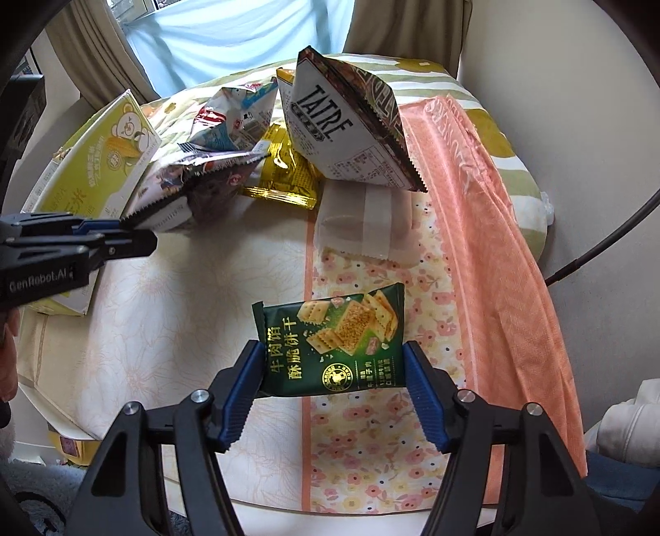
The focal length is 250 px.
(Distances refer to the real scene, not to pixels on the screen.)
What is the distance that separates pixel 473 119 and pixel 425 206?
1.995ft

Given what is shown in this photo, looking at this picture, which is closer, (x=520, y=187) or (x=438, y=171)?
(x=438, y=171)

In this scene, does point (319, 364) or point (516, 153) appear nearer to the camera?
point (319, 364)

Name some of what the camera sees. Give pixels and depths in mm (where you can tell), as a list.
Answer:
- dark green cracker packet (334, 342): 117 mm
- white TATRE bag (338, 128)
- orange cloth (495, 231)
- flowered cloth (371, 445)
- black cable (611, 238)
- flat white packet (363, 223)

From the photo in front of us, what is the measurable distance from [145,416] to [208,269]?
7.09 inches

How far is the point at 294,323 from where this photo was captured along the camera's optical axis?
121 mm

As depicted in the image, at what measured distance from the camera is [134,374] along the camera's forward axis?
0.608ft

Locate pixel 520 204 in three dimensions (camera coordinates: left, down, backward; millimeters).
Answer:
(-415, -166, -416)

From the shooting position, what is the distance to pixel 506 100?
59.8 centimetres

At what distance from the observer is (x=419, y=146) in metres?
0.270

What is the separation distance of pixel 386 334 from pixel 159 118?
132.1cm

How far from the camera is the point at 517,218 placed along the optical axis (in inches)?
16.33

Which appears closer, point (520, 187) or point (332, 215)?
point (332, 215)

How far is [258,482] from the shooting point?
0.146m

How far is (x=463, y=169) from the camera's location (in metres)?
0.210

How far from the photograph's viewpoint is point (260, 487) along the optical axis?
0.144 m

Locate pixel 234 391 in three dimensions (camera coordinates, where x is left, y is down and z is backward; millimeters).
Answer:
(35, 41, -83)

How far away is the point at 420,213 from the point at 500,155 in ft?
1.593
